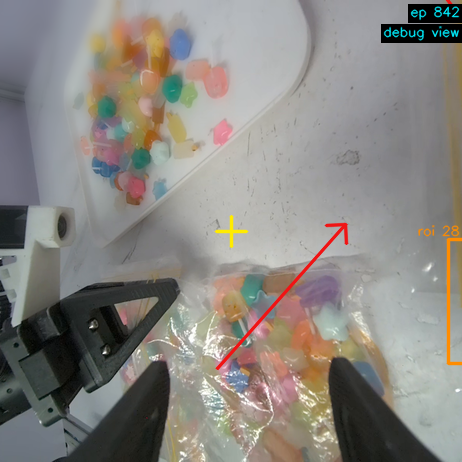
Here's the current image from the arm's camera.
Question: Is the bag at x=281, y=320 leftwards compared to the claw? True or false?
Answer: false

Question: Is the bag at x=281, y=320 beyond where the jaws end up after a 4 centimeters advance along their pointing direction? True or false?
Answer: true

